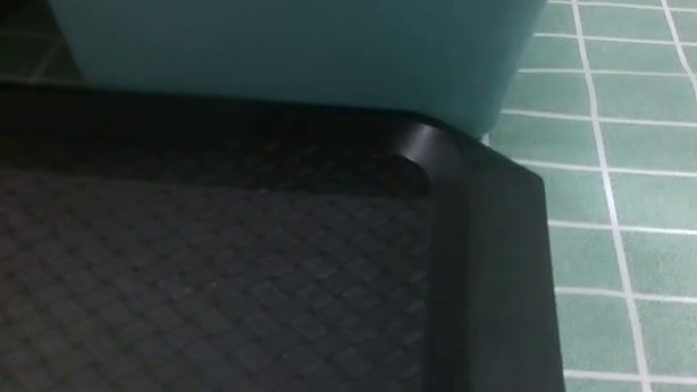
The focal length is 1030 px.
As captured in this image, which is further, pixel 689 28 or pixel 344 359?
pixel 689 28

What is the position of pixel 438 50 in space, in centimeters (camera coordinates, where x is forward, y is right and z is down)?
(38.0, 3.3, -5.3)

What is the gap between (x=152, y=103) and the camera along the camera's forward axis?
1.341 ft

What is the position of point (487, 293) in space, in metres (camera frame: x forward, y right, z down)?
(0.295, 0.040, 0.028)

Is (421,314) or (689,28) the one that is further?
(689,28)

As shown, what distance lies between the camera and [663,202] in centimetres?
38.3

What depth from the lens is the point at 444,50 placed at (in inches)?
14.96

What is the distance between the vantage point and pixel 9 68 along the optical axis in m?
0.47

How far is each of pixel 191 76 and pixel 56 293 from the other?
11.1cm

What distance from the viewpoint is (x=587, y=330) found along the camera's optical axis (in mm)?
323

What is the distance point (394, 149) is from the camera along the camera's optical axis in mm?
401

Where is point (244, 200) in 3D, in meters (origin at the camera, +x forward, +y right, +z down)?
(0.380, -0.037, 0.002)

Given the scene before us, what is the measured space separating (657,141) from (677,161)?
0.056 feet

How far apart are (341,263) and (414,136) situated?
0.07 metres

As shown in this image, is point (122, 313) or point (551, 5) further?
point (551, 5)

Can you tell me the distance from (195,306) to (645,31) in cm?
28.6

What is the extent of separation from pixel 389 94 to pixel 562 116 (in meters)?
0.08

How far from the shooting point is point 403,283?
0.34 m

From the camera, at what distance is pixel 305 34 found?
1.261 feet

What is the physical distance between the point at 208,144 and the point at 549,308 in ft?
0.55

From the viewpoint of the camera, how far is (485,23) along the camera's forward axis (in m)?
0.37
